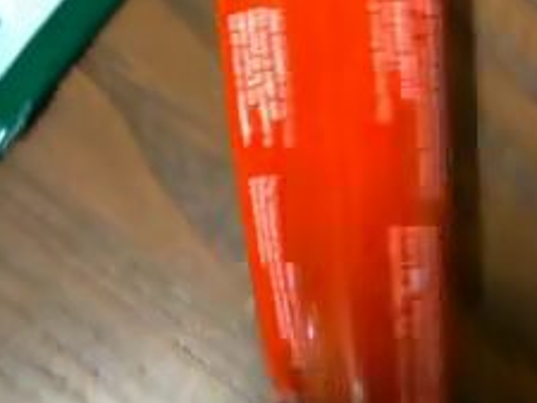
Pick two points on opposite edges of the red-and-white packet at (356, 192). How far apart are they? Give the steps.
True size ≈ 2.4 cm
Opposite edges: (238, 199), (448, 187)
Size in pixels = sqrt((448 - 238)^2 + (199 - 187)^2) = 210 px
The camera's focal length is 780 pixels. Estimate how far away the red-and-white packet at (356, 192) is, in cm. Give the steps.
Depth = focal length * true size / size in pixels = 780 * 2.4 / 210 = 8.9 cm
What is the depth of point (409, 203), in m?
0.082
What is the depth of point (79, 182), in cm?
10.4
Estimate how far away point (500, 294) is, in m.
0.099
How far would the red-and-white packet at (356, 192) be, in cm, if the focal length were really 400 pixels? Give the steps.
Depth = focal length * true size / size in pixels = 400 * 2.4 / 210 = 4.6 cm
